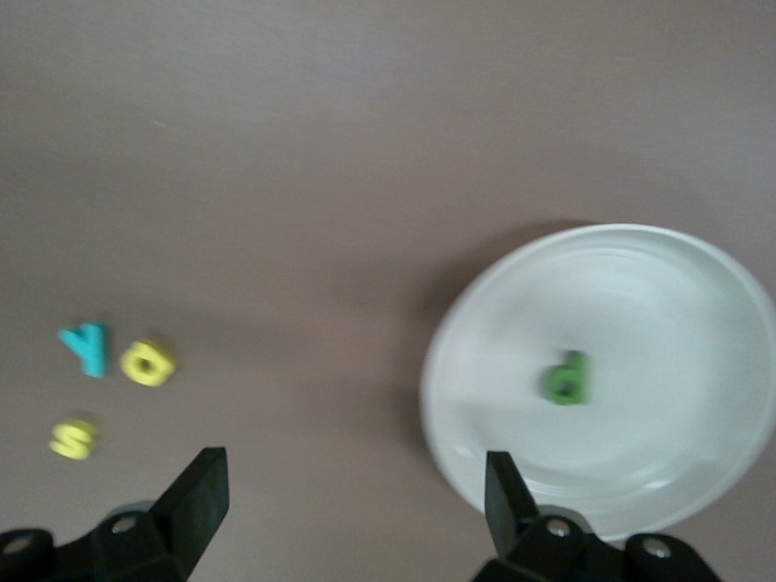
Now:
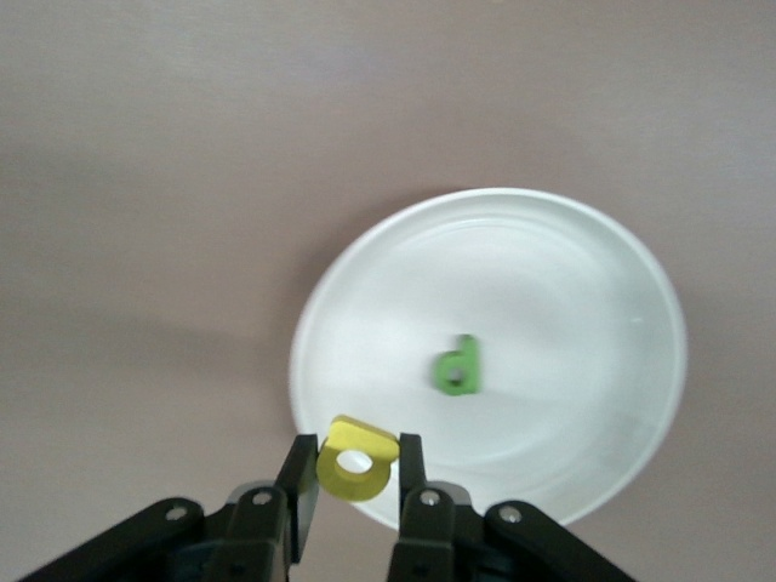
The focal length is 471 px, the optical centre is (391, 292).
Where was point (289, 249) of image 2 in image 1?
[423, 270]
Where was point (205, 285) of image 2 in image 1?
[346, 300]
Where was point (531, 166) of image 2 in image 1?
[645, 203]
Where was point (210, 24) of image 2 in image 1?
[372, 78]
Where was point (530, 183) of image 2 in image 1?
[643, 218]
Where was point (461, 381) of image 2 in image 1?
[569, 392]
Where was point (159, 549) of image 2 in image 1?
on the gripper
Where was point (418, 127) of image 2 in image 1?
[547, 168]
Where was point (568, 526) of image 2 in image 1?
[655, 530]
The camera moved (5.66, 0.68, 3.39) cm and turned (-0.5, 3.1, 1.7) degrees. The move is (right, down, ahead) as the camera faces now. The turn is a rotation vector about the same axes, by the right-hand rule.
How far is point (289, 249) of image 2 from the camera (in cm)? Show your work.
In image 1: (423, 270)
Lens distortion: small
Without the rotation = (423, 270) rotated by (0.5, -3.1, -1.7) degrees = (397, 265)
Parallax in x = 397 - 289 = 108 px
Pixels from centre = 397 - 391 = 6 px
Depth = (focal length · move right - pixels from centre · move ahead) / parallax = (471 · 5.66 - 6 · 3.39) / 108 = (2665.86 - 20.34) / 108 = 2645.52 / 108 = 24.5 cm
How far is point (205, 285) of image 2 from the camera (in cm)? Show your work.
In image 1: (346, 300)
Lens distortion: small
Without the rotation = (346, 300) rotated by (0.5, -3.1, -1.7) degrees = (320, 298)
Parallax in x = 320 - 205 = 115 px
Pixels from centre = 320 - 391 = -71 px
Depth = (focal length · move right - pixels from centre · move ahead) / parallax = (471 · 5.66 - (-71) · 3.39) / 115 = (2665.86 - (-240.69)) / 115 = 2906.55 / 115 = 25.3 cm
